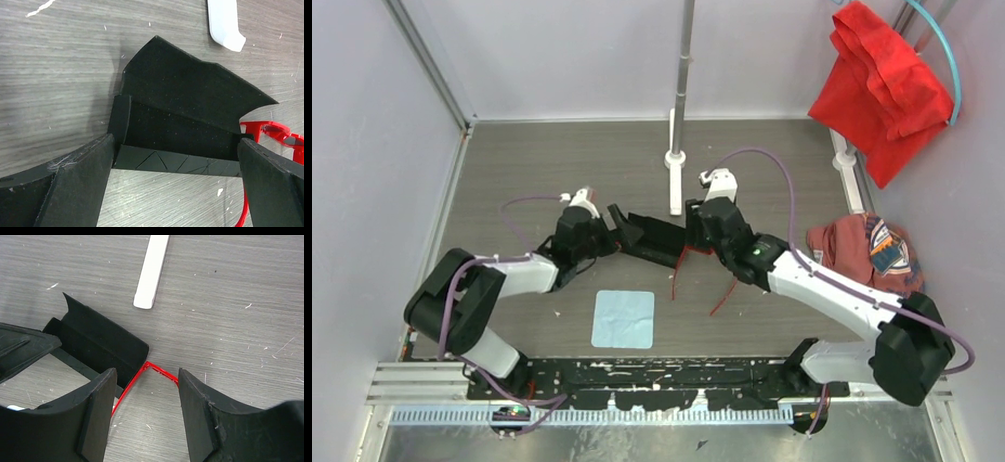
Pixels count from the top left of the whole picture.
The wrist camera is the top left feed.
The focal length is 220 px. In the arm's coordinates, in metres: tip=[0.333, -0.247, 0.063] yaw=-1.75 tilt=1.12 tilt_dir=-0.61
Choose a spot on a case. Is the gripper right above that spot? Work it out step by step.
Case: pixel (184, 110)
Going straight down, the gripper lands at: (142, 140)
Gap right in the image ≈ 0.044 m
Gap up in the image ≈ 0.028 m
Image right, in the arm's axes = (cos(yaw), sin(yaw)) = (cos(-1.75), sin(-1.75)) = (-0.178, -0.984)
Image up, in the arm's axes = (-sin(yaw), cos(yaw)) = (0.984, -0.178)
Move = gap right * image right + gap up * image up = 0.044 * (-0.178, -0.984) + 0.028 * (0.984, -0.178) = (0.020, -0.048) m
Target = tip + move = (0.333, -0.247) + (0.020, -0.048) = (0.353, -0.295) m
Distance to move = sqrt(0.020^2 + (-0.048)^2) = 0.052 m
Lined up (within 0.02 m)? 0.052 >= 0.02, so no
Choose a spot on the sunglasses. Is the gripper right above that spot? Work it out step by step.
Sunglasses: pixel (277, 134)
Going straight down, the gripper lands at: (142, 140)
Gap right in the image ≈ 0.201 m
Gap up in the image ≈ 0.006 m
Image right, in the arm's axes = (cos(yaw), sin(yaw)) = (cos(-1.75), sin(-1.75)) = (-0.178, -0.984)
Image up, in the arm's axes = (-sin(yaw), cos(yaw)) = (0.984, -0.178)
Move = gap right * image right + gap up * image up = 0.201 * (-0.178, -0.984) + 0.006 * (0.984, -0.178) = (-0.030, -0.199) m
Target = tip + move = (0.333, -0.247) + (-0.030, -0.199) = (0.303, -0.446) m
Distance to move = sqrt((-0.030)^2 + (-0.199)^2) = 0.201 m
Lined up (within 0.02 m)? 0.201 >= 0.02, so no
